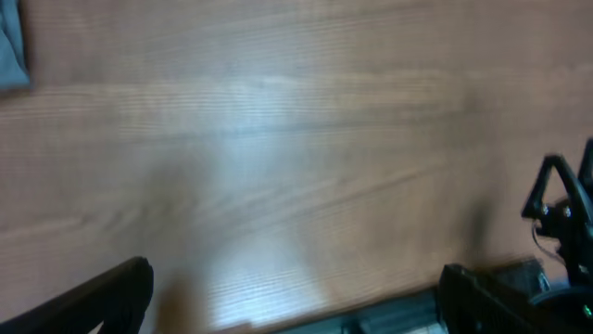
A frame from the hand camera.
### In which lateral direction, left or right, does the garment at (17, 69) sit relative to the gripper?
left

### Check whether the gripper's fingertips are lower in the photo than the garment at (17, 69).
yes

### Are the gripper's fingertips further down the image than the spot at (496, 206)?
yes

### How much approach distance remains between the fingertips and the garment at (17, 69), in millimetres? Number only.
245

